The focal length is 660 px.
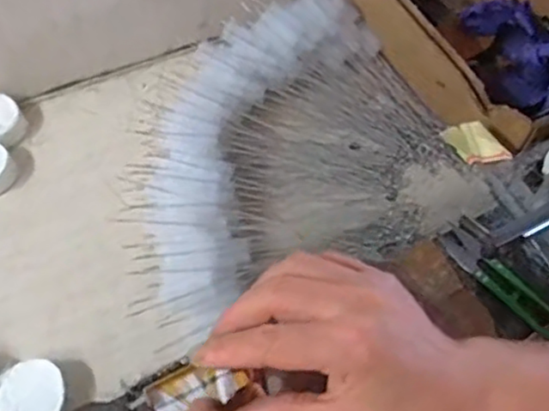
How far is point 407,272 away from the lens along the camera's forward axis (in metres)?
0.488

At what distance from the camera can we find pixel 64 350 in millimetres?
502

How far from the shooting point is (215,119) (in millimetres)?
562

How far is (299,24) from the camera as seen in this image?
1.982 feet

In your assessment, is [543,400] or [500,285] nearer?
[543,400]

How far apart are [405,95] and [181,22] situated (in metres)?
0.229

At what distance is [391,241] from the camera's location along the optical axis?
557 millimetres

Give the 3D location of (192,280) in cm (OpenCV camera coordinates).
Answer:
(-5.9, 5.4, 48.6)

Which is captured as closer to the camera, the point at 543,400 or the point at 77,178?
the point at 543,400

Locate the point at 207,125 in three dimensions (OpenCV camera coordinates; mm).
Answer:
(-56, -68, 556)

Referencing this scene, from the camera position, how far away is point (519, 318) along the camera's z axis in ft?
1.578

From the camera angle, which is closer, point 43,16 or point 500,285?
point 500,285

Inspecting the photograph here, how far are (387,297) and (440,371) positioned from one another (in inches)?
1.69

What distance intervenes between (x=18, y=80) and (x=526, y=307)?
0.475 m

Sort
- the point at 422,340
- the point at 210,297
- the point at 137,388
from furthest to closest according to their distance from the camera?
1. the point at 210,297
2. the point at 137,388
3. the point at 422,340

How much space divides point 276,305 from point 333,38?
377mm

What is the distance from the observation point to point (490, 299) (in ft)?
1.605

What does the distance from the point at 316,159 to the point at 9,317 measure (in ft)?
0.917

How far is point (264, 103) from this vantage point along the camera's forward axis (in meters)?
0.592

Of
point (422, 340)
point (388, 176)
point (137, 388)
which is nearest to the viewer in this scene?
point (422, 340)

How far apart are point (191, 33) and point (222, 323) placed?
402mm

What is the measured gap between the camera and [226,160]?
544 millimetres

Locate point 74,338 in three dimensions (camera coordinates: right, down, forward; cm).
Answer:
(-15.0, 10.0, 50.7)
